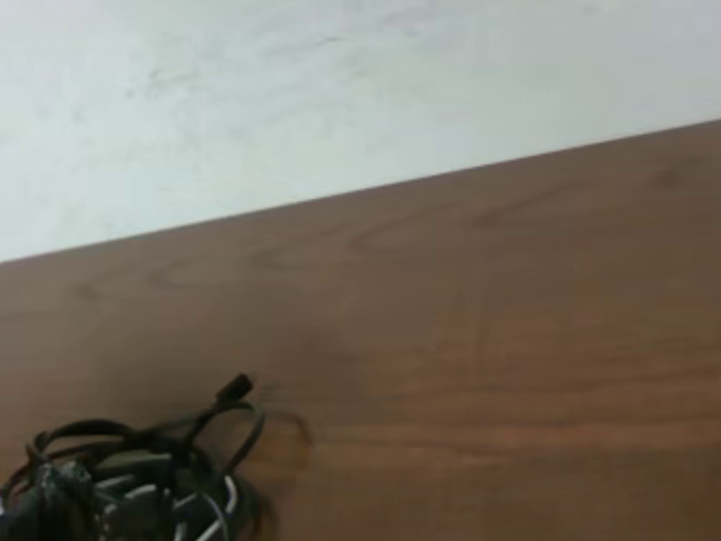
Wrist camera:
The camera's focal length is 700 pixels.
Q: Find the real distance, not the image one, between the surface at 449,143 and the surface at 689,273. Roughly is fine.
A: About 26 cm.
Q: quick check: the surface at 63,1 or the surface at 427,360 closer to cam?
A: The surface at 427,360 is the nearer one.
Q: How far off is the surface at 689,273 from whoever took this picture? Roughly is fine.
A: The camera is 38 cm from the surface at 689,273.
